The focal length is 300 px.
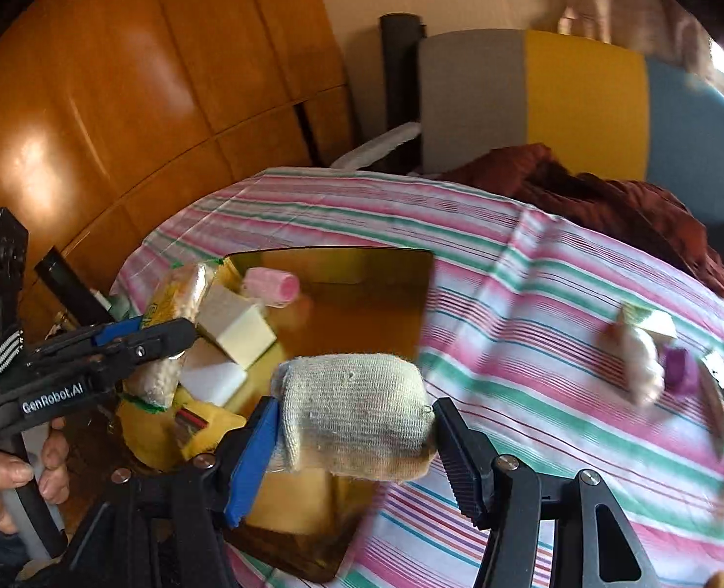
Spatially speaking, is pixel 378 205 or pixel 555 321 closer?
pixel 555 321

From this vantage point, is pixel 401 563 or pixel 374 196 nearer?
pixel 401 563

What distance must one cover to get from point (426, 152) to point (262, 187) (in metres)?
0.593

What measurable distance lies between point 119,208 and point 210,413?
839mm

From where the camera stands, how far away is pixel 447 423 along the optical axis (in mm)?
93

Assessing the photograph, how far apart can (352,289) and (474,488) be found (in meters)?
0.287

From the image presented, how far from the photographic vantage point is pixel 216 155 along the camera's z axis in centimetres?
88.1

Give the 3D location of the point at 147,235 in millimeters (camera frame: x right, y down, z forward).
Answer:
(-669, -203, 762)

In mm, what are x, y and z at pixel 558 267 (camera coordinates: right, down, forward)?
(227, -36, 295)

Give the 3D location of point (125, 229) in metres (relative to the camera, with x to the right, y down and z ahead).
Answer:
(-0.712, -0.216, 0.694)

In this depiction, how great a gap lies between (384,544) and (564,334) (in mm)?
234

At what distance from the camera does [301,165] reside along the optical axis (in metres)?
1.194

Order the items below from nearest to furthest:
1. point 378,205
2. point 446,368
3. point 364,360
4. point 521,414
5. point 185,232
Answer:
point 364,360
point 521,414
point 446,368
point 378,205
point 185,232

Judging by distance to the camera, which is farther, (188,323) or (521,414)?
(521,414)

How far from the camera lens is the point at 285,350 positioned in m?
0.297

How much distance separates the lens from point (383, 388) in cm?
11.1

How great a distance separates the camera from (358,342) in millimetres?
284

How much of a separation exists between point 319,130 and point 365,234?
1.006 metres

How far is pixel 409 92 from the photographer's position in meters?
0.937

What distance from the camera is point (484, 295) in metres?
0.289

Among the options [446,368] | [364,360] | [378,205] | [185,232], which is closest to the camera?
[364,360]

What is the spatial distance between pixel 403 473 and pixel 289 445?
0.045 meters

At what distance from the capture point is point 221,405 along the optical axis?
9.91 inches
